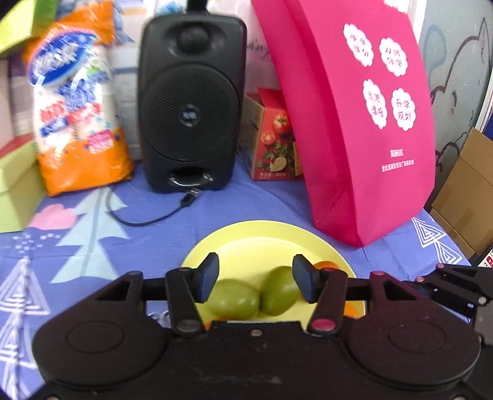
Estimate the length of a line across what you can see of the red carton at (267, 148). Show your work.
Actual size: about 13.9 cm
Edge pixels: (253, 93), (275, 180)
Size in the image = sqrt((275 - 253)^2 + (180 - 93)^2) = 90 px
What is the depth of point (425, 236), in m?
0.322
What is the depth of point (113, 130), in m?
0.260
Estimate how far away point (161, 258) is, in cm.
22.1
